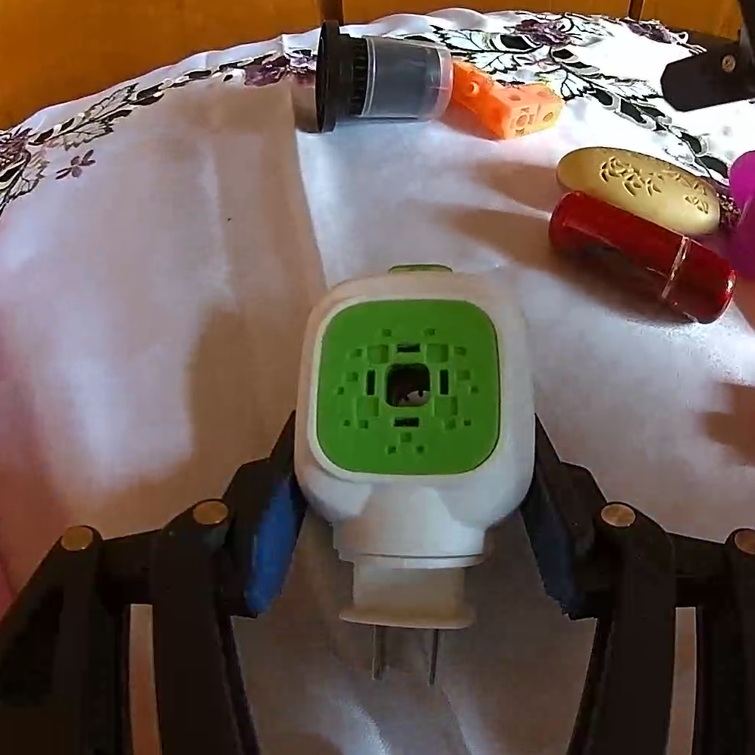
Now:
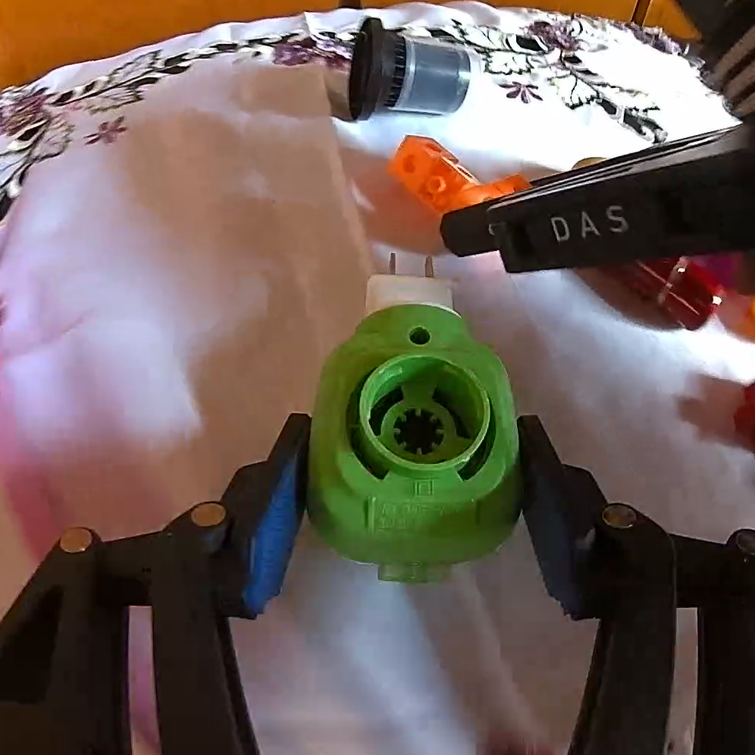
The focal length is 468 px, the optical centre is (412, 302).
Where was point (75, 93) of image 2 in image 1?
[54, 131]
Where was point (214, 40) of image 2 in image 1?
[189, 68]
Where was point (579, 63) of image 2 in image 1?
[570, 57]
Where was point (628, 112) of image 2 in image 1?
[626, 101]
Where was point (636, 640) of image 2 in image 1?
on the gripper
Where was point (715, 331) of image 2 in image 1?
[740, 330]
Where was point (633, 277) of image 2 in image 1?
[634, 278]
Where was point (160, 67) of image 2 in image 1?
[134, 99]
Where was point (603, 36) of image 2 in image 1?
[596, 30]
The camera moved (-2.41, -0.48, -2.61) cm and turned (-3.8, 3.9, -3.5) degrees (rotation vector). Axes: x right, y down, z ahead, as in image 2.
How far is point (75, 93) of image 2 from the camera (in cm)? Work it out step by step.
Match in image 1: (54, 131)
Lens distortion: too large to triangulate
Depth ≈ 24.7 cm
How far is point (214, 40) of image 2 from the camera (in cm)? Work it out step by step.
Match in image 1: (189, 68)
Lens distortion: too large to triangulate
Depth ≈ 29.3 cm
